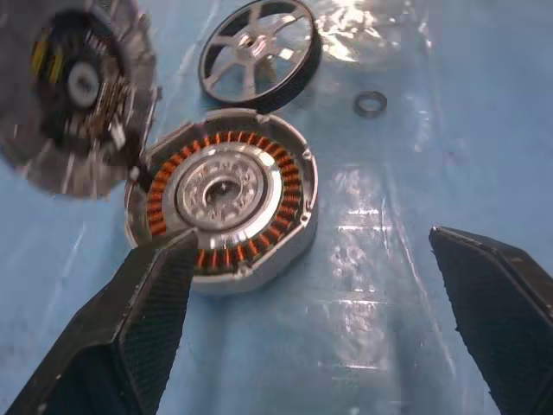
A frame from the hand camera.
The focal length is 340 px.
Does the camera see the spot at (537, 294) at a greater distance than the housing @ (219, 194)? nope
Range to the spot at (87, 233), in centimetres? Around 19.6 centimetres.
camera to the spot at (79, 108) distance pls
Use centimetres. That's 12.9 centimetres.
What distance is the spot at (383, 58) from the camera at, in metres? The camera is 0.234 metres from the spot at (383, 58).
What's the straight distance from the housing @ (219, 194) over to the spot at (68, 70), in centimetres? Somewhere around 7.7 centimetres.
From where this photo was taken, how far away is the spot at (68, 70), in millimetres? Maybe 122 millimetres.
